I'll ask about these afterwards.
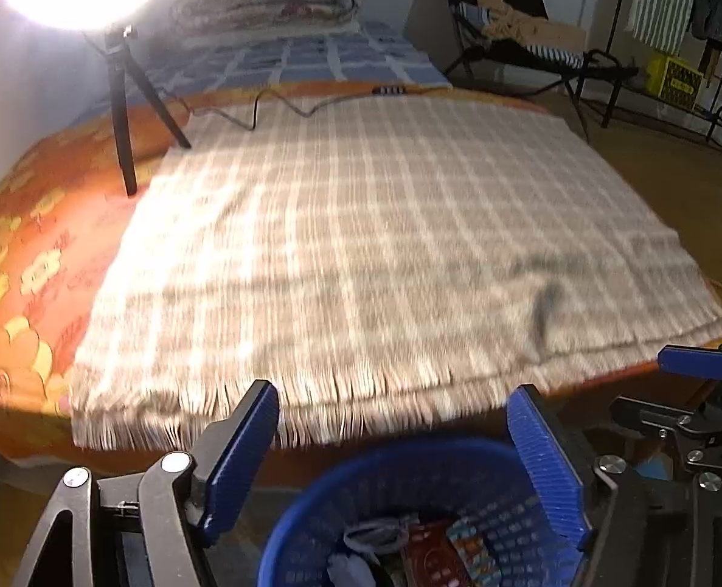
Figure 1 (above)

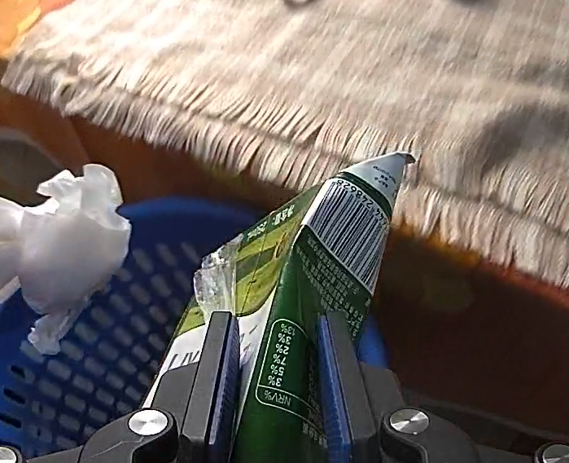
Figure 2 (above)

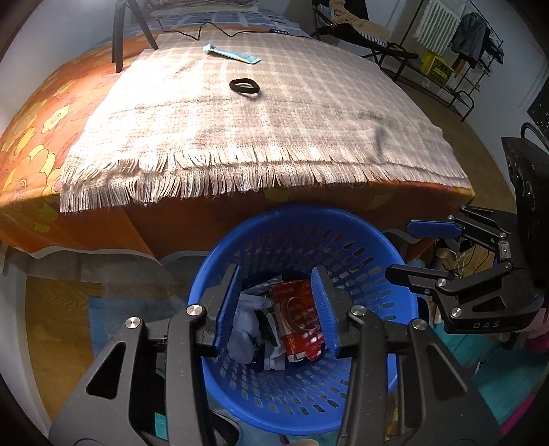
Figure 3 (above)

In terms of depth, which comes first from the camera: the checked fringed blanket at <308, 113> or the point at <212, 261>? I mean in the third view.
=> The point at <212, 261>, I think.
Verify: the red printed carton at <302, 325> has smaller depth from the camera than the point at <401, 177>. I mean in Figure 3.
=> Nope.
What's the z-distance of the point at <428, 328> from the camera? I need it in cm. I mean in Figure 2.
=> Maybe 25.4 cm.
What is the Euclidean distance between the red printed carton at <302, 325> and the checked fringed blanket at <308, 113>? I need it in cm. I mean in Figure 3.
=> Somewhere around 33.8 cm.
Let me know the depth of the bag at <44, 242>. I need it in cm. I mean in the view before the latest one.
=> I'd estimate 19.8 cm.
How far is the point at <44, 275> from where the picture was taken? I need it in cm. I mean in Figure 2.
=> It's about 20.1 cm away.
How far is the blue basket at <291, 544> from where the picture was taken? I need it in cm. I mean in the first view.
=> 22.0 cm or so.
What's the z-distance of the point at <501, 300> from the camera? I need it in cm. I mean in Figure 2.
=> Around 19.5 cm.
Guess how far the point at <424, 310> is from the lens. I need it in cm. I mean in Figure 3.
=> That's 42.7 cm.
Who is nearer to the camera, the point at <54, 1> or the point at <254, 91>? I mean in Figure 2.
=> The point at <254, 91> is closer.
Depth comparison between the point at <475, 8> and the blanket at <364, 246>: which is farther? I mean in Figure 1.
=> The point at <475, 8> is more distant.
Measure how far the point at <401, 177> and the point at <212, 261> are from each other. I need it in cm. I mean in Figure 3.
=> They're about 23.4 cm apart.
